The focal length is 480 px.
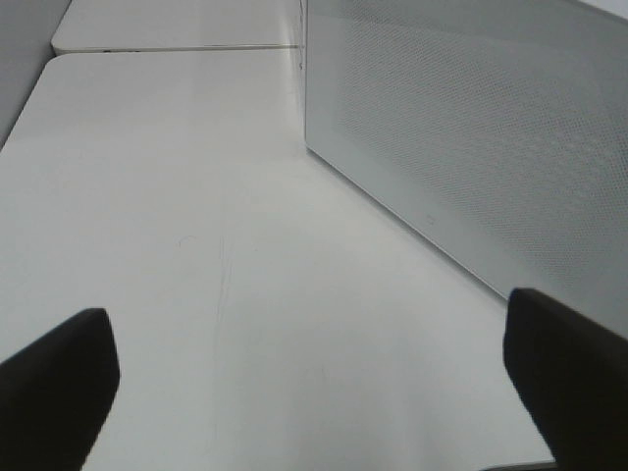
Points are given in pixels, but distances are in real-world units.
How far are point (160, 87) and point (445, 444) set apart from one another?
20.91 inches

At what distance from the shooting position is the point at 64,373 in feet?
0.320

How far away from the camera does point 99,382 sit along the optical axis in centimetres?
11.2

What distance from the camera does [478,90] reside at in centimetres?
33.8

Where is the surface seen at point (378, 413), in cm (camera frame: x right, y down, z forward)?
(5.0, 15.0, 36.5)

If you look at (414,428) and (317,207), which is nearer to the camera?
(414,428)

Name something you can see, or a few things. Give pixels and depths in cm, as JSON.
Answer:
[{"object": "grey dotted panel", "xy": [471, 137], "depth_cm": 36.3}]

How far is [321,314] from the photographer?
420mm

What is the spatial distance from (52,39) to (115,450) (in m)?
0.609

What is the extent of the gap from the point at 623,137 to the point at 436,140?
13.8 centimetres

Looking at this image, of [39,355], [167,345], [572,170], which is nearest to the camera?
[39,355]

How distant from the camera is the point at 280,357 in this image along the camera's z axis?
1.290 feet

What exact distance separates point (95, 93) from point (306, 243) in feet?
1.202

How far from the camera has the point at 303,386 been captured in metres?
0.378

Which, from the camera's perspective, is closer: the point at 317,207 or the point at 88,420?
the point at 88,420

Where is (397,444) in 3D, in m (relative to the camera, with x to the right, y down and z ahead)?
(0.062, 0.165, 0.351)

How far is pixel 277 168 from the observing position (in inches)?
21.41

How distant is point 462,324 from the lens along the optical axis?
0.417 m
